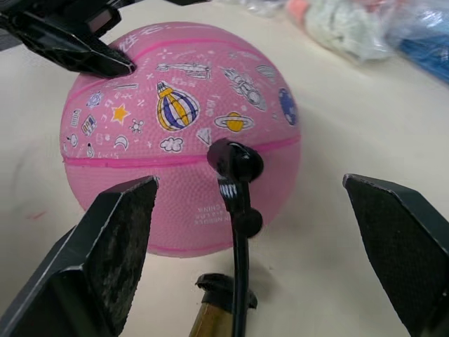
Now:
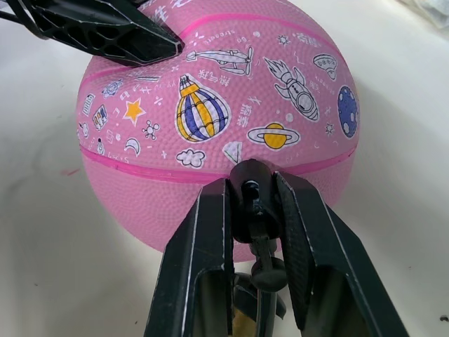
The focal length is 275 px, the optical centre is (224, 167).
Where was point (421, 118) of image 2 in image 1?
[357, 133]
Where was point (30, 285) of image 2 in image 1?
out of view
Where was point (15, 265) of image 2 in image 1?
out of view
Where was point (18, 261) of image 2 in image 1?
out of view
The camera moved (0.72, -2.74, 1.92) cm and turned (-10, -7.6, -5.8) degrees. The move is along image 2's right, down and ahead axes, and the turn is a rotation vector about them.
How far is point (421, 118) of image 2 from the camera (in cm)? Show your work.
Same point in image 1: (357, 133)
Lens distortion: too large to triangulate
Depth by eye ≈ 27.7 cm
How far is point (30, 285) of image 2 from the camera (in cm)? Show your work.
Same point in image 1: out of view, so can't triangulate
Depth by eye ≈ 24.7 cm
